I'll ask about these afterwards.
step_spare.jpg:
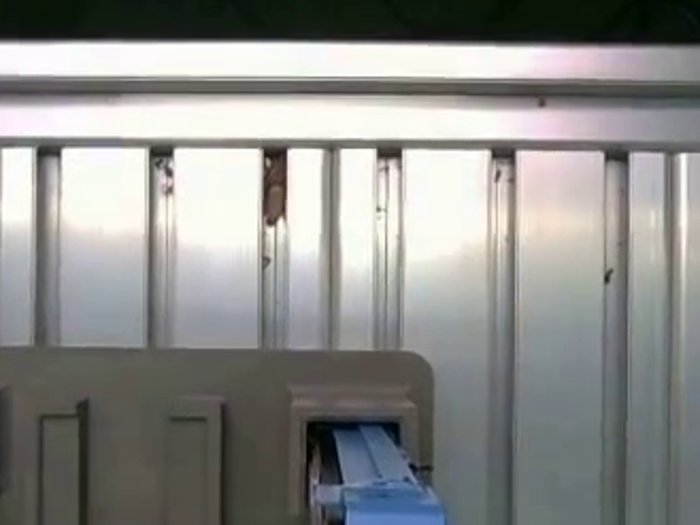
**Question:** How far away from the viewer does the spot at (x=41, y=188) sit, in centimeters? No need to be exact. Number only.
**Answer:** 30

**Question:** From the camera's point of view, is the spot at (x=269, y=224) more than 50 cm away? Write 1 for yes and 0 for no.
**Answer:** 0

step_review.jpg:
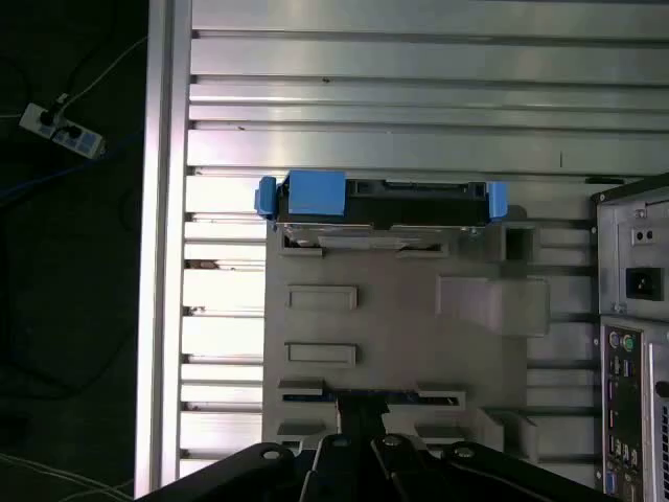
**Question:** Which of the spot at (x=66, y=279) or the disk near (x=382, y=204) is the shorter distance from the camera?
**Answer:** disk near (x=382, y=204)

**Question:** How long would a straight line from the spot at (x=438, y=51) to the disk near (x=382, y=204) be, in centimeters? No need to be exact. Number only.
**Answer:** 23

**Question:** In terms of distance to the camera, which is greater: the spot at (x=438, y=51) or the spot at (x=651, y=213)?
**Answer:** spot at (x=438, y=51)

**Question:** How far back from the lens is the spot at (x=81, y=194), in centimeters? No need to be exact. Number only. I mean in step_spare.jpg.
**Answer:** 30

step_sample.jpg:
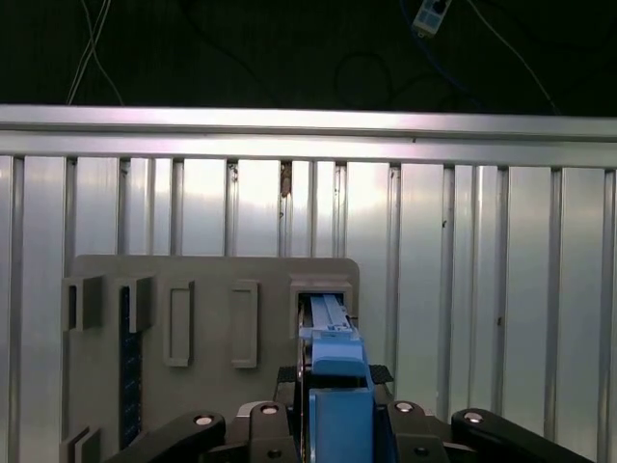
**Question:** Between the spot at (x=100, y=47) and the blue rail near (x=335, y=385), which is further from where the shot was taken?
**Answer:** spot at (x=100, y=47)

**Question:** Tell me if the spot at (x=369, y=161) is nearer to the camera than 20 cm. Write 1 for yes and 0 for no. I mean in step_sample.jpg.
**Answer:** 0

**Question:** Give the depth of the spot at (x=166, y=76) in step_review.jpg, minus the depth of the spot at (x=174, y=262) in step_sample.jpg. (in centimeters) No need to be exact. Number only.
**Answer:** 8

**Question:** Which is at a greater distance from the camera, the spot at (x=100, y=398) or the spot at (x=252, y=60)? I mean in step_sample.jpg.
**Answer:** spot at (x=252, y=60)

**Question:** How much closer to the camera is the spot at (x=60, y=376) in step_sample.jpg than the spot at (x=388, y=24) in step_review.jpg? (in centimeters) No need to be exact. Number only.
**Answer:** 8

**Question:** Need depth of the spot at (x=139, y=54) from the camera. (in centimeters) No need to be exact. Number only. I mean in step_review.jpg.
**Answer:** 120

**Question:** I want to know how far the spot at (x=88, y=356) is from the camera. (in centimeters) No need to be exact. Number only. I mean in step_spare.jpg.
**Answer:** 28

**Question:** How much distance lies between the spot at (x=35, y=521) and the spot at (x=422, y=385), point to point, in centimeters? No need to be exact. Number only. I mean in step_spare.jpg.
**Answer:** 14

